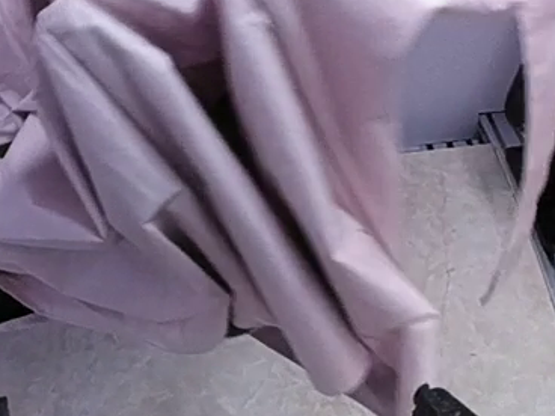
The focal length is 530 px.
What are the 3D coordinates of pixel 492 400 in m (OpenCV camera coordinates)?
(0.176, 0.156, 0.392)

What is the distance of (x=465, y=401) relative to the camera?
39.6 centimetres

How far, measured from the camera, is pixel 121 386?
1.552 feet

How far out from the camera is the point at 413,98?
29.91 inches

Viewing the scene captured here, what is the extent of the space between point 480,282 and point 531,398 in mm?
141

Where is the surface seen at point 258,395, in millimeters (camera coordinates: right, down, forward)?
(-13, 162, 443)

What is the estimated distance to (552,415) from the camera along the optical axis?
0.36 m

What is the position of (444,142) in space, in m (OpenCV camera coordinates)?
(0.258, -0.096, 0.791)

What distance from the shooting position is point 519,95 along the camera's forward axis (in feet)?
1.71

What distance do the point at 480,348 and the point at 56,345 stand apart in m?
0.42

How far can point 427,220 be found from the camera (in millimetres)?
593

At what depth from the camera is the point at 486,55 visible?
0.71 metres

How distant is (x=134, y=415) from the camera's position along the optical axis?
0.44 metres

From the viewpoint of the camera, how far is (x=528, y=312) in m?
0.45
